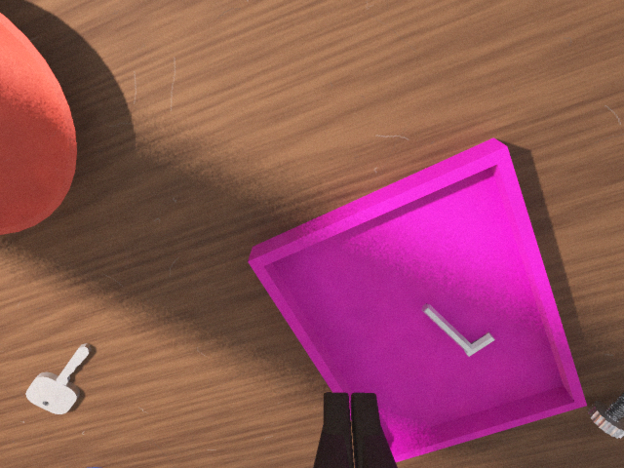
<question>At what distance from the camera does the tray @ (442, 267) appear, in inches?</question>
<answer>7.9 inches.</answer>
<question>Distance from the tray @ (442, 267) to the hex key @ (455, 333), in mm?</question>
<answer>38 millimetres.</answer>
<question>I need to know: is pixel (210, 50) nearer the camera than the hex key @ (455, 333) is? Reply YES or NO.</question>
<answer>YES.</answer>
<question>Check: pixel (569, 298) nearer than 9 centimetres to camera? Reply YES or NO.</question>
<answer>NO.</answer>
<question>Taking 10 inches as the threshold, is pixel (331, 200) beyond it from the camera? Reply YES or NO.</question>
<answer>NO.</answer>
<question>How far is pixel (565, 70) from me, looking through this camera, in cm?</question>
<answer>16.5 centimetres.</answer>
